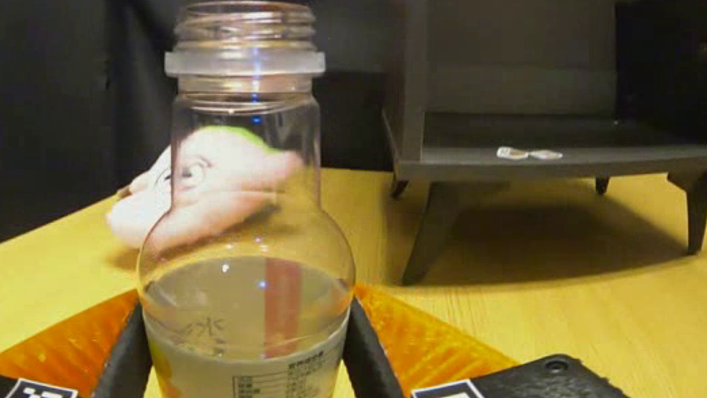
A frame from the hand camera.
At what distance from the camera does the bottle @ (244, 257) appear? Report lengths in millimeters. Just the number.
101
At what distance from the camera does the spot at pixel (224, 190) appear? Report lengths in millimeters. Just the number.
99
At what distance from the camera does the spot at pixel (34, 362) appear? Report lengths in millimeters. Just the number.
84
At what distance from the camera does the spot at pixel (228, 181) appear? Report lengths in millimeters. Just the number.
98
